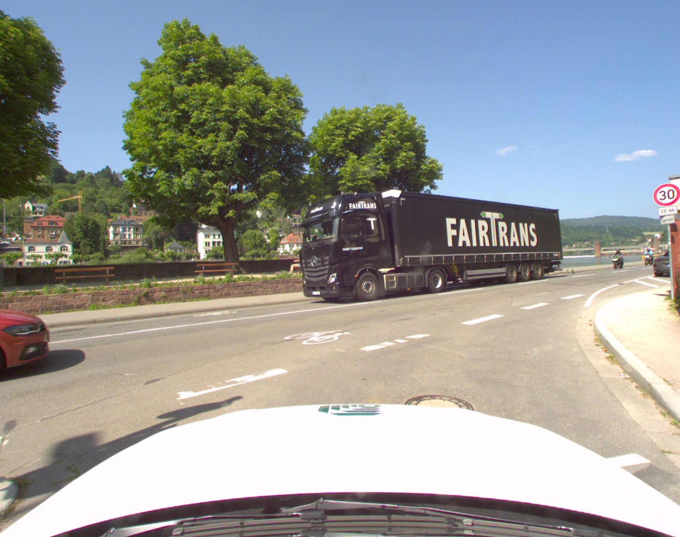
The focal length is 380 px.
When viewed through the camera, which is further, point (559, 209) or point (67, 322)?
point (559, 209)

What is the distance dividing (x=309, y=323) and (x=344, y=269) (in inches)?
169

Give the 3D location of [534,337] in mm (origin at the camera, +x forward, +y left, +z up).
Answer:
(6838, -3462, -1217)

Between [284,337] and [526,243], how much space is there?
16.8 m

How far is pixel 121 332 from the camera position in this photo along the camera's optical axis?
891 centimetres

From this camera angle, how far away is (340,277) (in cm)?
1333

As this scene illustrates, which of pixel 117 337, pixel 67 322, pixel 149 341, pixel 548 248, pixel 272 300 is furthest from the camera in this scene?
pixel 548 248

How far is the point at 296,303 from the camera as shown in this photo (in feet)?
46.5

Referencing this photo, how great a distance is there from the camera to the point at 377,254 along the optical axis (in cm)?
1382

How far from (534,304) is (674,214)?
403 centimetres

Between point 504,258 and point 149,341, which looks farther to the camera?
point 504,258

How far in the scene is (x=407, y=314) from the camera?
9851 mm

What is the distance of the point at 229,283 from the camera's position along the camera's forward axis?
16.8 m

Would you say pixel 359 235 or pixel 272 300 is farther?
pixel 272 300

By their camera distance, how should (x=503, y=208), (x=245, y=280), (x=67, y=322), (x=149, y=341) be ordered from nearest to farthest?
(x=149, y=341), (x=67, y=322), (x=245, y=280), (x=503, y=208)

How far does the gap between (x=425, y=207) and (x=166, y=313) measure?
406 inches

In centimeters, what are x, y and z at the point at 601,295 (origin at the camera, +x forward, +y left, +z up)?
(1261, -863, -86)

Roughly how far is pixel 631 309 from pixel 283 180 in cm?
2037

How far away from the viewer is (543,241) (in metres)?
21.1

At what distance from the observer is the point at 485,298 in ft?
41.1

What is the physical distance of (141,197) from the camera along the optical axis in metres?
24.9

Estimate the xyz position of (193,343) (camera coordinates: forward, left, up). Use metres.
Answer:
(7.32, 2.76, -1.40)

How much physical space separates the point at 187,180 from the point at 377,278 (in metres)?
12.0
